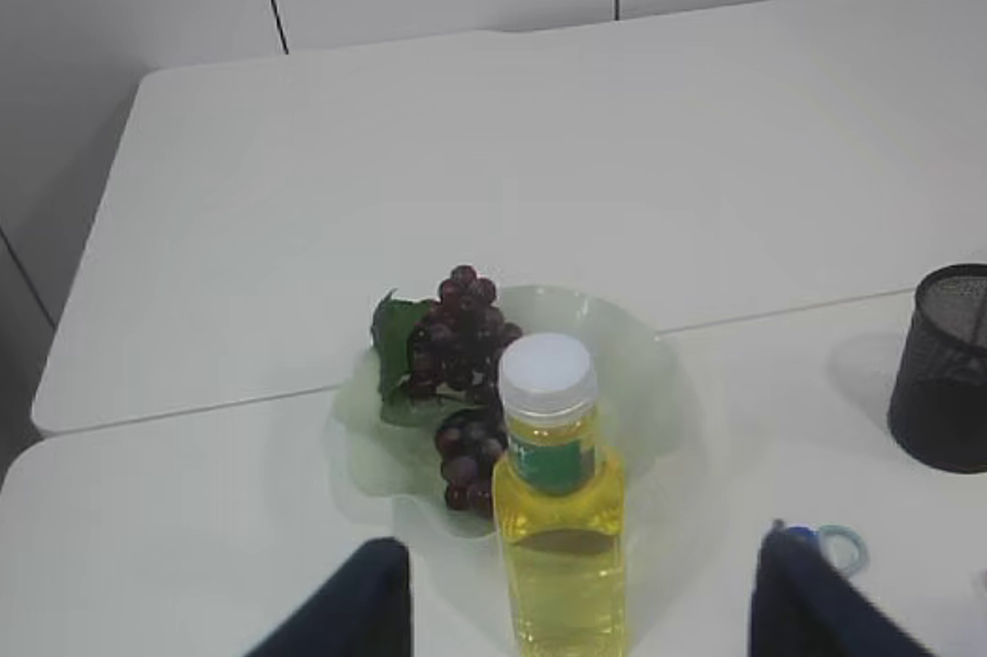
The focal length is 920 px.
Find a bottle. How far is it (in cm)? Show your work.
Position in the image: (556, 480)
Endpoints: (494, 506), (622, 504)
Size in pixels = √((622 - 494)² + (506 - 504)²) = 128 px
Actual size ≈ 5.7 cm
Depth = focal length × actual size / size in pixels = 920 × 5.7 / 128 = 41.0 cm
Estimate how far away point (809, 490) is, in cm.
57.6
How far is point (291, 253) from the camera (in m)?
0.79
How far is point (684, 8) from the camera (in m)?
1.15
